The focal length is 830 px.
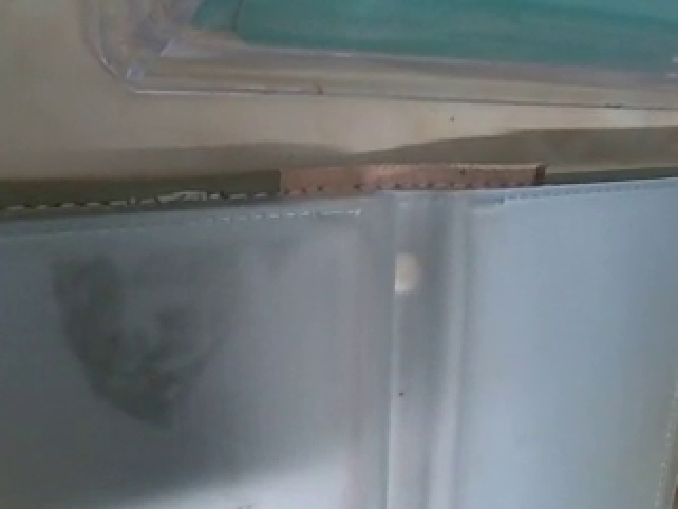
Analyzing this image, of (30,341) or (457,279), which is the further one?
(457,279)

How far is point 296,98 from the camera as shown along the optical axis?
114 mm

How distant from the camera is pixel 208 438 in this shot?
0.105m

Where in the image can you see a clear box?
(377, 77)

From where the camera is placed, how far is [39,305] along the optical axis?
0.315 feet

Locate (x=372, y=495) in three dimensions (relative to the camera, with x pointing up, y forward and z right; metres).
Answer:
(-0.036, 0.120, 0.005)

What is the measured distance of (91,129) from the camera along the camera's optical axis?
3.97 inches

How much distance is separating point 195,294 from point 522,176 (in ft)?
0.199

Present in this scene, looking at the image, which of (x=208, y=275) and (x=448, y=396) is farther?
(x=448, y=396)

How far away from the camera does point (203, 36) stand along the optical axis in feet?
0.345

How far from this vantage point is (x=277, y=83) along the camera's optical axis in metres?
0.112

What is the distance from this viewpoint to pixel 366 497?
0.120 metres

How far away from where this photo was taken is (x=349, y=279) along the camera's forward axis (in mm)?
113

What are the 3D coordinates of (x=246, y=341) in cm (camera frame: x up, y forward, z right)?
(-1.1, 10.7, -1.2)

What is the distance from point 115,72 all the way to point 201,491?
2.10 inches

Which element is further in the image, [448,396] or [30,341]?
[448,396]

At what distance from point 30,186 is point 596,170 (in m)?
0.094

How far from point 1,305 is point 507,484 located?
0.281ft
